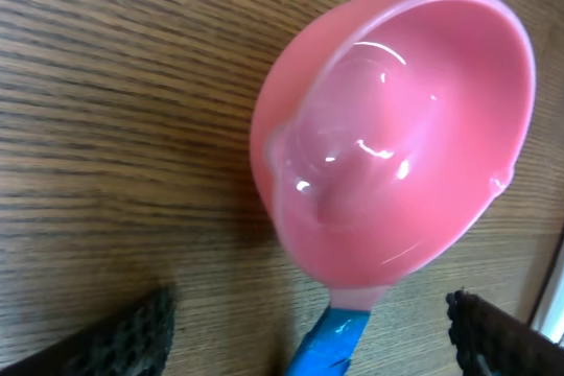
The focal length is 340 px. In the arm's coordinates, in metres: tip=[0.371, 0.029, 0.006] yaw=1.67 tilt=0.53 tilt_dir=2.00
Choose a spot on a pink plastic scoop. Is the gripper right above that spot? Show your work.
Pink plastic scoop: at (395, 102)
Going straight down, the gripper lands at: (315, 308)
Error right in the picture ≈ 0.032 m
Error up in the picture ≈ 0.055 m
Picture right, in the arm's axes = (cos(yaw), sin(yaw)) = (cos(1.67), sin(1.67)) = (-0.099, 0.995)
Picture up, in the arm's axes = (-sin(yaw), cos(yaw)) = (-0.995, -0.099)
Move = error right · picture right + error up · picture up = 0.032 · (-0.099, 0.995) + 0.055 · (-0.995, -0.099) = (-0.058, 0.026) m
Target = tip + move = (0.371, 0.029) + (-0.058, 0.026) = (0.313, 0.055) m
Length of the move = √((-0.058)² + 0.026²) = 0.064 m
Lined up (within 0.02 m)? 0.064 ≥ 0.02, so no
